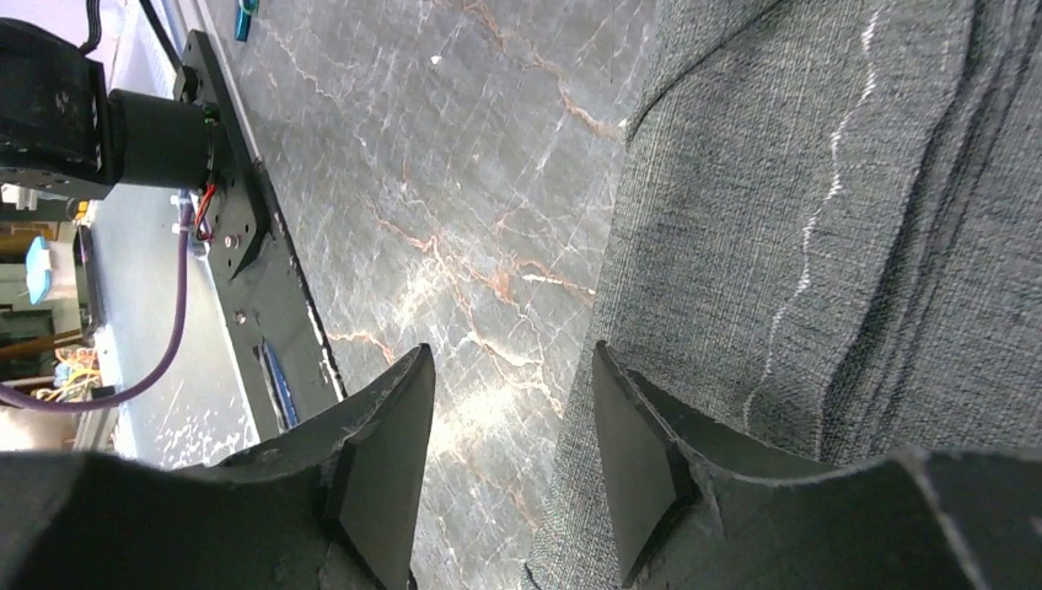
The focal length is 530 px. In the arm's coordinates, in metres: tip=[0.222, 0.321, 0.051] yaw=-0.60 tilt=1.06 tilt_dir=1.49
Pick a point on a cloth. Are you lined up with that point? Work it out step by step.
Cloth: at (818, 289)
Going straight down, the gripper lands at: (597, 343)
Offset right in the picture ≈ 0.068 m
Offset up in the picture ≈ 0.020 m
Picture right, in the arm's axes = (cos(yaw), sin(yaw)) = (cos(-0.60), sin(-0.60)) = (0.825, -0.565)
Picture up, in the arm's axes = (-sin(yaw), cos(yaw)) = (0.565, 0.825)
Move = offset right × picture right + offset up × picture up = 0.068 × (0.825, -0.565) + 0.020 × (0.565, 0.825) = (0.067, -0.022) m
Target = tip + move = (0.222, 0.321) + (0.067, -0.022) = (0.289, 0.299) m
Length of the move = √(0.067² + (-0.022)²) = 0.071 m
Lined up (within 0.02 m)? 0.071 ≥ 0.02, so no
